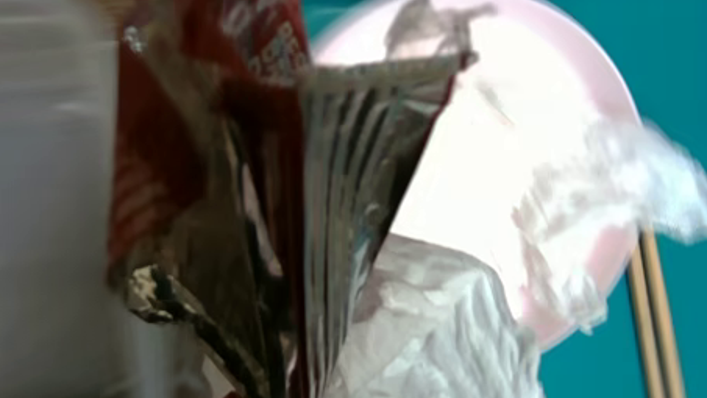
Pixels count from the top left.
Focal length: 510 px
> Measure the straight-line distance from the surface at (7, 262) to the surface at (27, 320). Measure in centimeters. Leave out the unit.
3.1
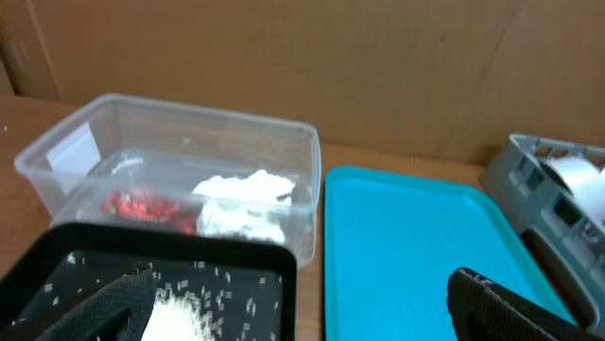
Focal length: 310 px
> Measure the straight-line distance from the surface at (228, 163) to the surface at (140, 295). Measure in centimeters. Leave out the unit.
43.5
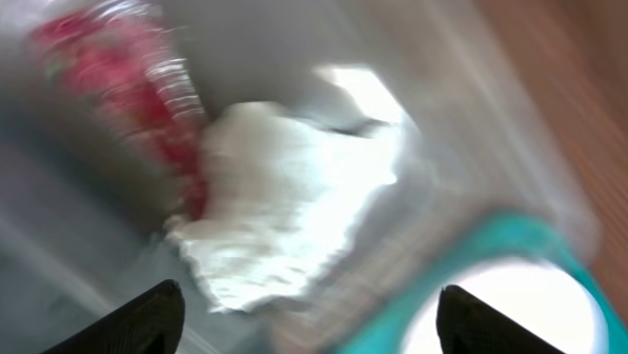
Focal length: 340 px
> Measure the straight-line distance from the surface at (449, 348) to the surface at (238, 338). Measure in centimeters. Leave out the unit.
21.5
